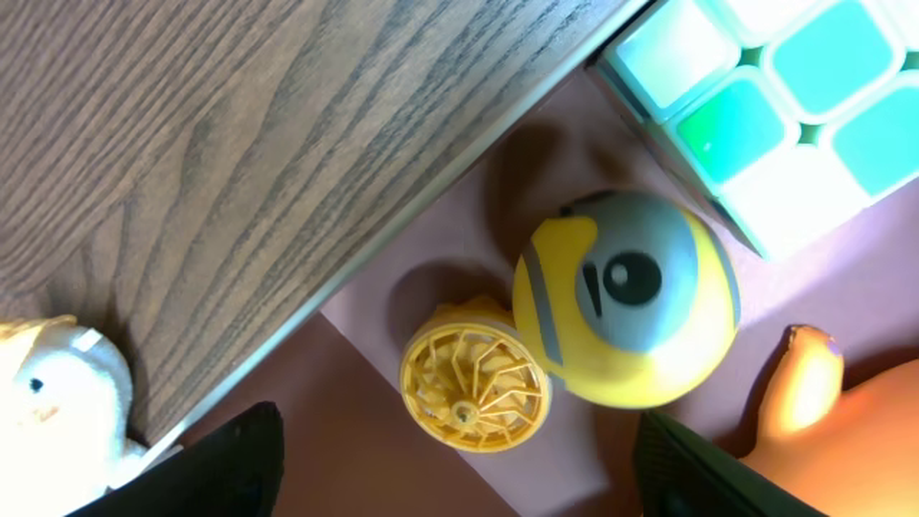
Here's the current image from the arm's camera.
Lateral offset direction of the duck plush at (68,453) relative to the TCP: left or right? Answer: left
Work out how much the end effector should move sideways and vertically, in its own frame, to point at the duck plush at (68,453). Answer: 0.159 m to the left and 0.080 m down
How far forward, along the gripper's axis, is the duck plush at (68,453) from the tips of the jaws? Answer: about 0.062 m
